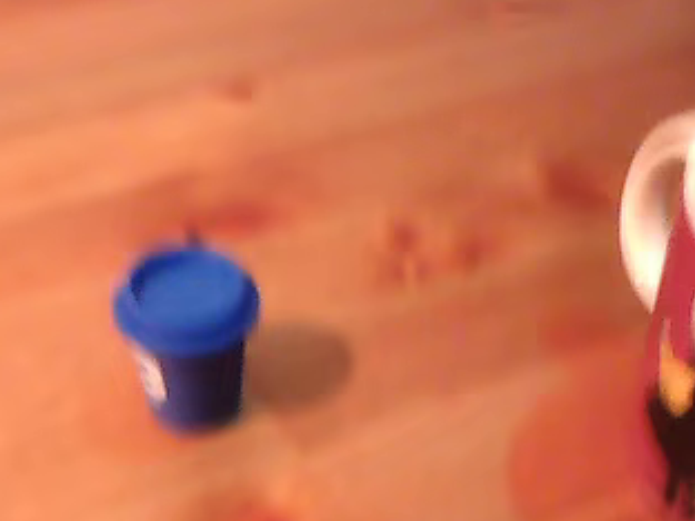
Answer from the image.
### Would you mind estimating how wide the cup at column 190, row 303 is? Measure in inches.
1.3 in

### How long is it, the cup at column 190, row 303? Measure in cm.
4.8 cm

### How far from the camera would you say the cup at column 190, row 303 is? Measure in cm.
24.4 cm

